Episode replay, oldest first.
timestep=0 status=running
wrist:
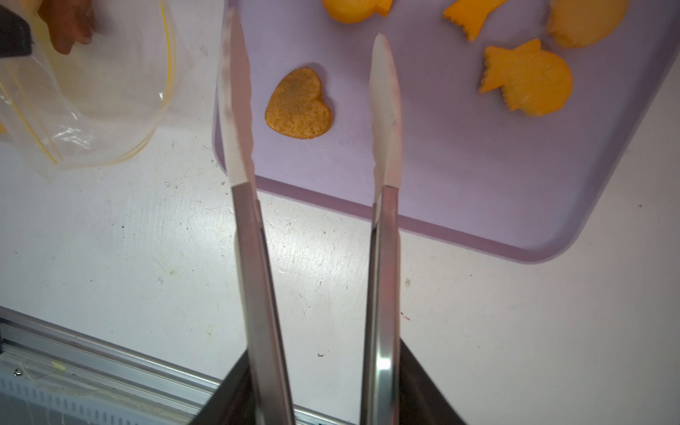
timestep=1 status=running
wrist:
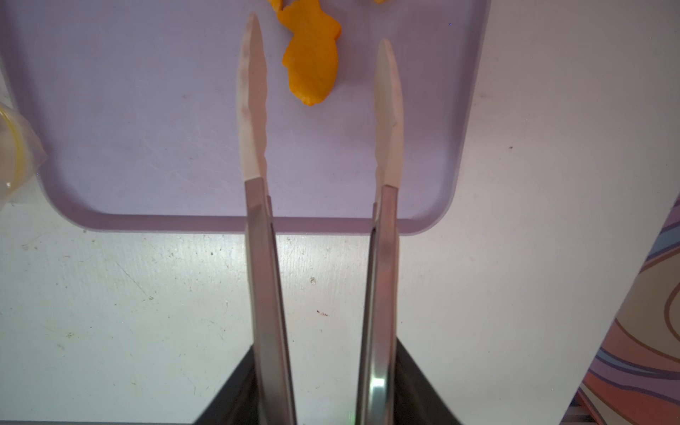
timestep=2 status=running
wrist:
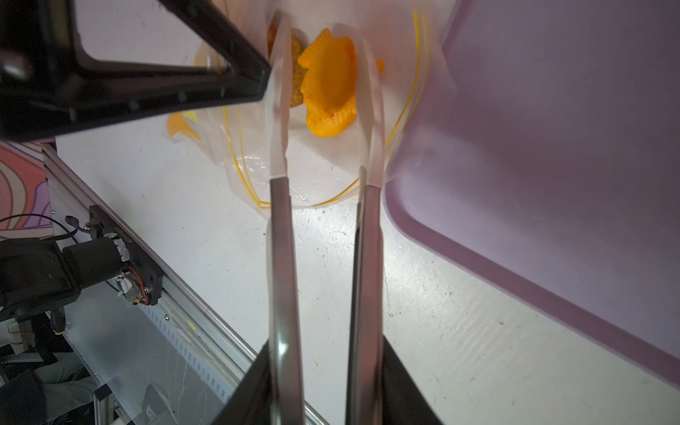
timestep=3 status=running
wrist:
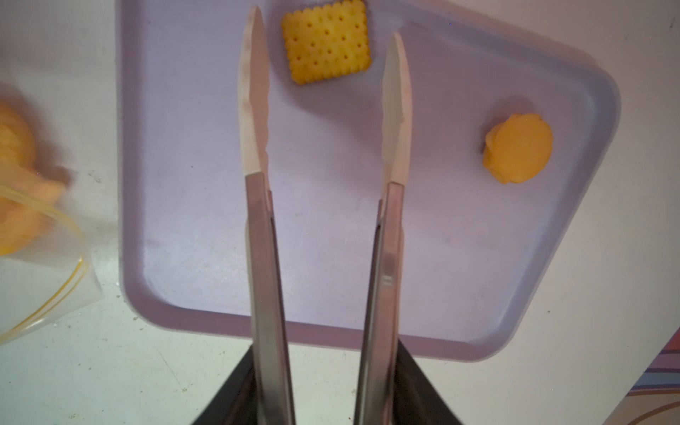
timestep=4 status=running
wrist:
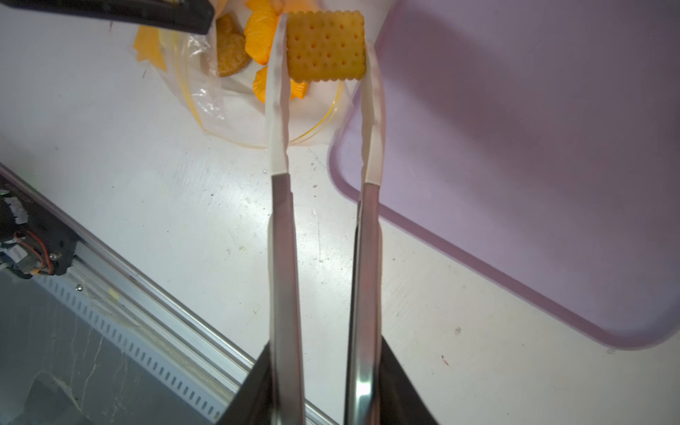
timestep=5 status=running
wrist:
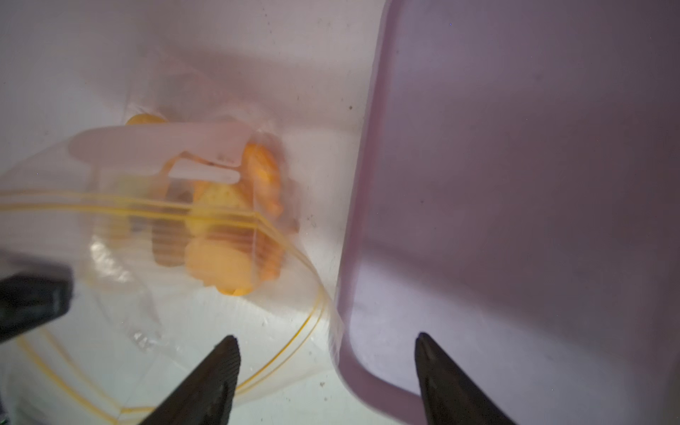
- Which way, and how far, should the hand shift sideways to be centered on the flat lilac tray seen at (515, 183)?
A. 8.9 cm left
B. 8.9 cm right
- B.
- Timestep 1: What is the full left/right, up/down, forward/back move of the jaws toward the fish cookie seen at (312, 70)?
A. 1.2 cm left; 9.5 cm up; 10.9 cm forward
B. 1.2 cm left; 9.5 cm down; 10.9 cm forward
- A.
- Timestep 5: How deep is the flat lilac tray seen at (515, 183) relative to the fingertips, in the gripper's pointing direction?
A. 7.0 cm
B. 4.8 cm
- B.
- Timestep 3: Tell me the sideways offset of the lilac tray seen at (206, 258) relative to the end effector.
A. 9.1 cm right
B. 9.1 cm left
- B.
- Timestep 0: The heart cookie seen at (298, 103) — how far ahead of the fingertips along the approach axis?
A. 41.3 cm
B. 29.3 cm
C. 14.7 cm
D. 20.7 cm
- C.
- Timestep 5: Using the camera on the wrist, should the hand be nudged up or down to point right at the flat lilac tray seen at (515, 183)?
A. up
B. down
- A.
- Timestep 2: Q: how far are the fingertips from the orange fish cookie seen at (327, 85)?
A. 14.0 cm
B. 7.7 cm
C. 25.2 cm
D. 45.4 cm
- A.
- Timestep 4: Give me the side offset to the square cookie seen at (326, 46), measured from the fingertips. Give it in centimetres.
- 0.3 cm left
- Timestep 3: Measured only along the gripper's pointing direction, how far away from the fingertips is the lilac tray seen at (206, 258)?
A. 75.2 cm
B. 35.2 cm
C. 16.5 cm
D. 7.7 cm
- D.
